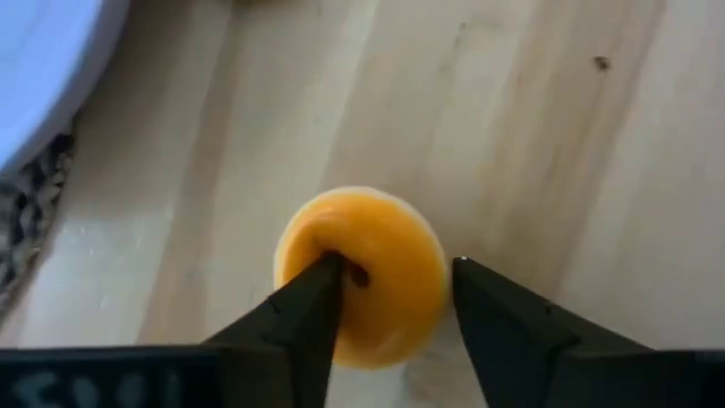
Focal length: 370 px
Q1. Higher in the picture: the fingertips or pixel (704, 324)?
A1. The fingertips

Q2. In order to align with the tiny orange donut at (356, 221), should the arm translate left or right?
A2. Left

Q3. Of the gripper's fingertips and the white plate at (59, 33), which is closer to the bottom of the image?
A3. The gripper's fingertips

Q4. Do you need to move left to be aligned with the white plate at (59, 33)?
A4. Yes

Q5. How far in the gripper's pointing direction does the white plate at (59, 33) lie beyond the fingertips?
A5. About 16 mm

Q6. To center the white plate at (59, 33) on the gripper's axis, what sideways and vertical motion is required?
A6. Left by 96 mm; up by 67 mm

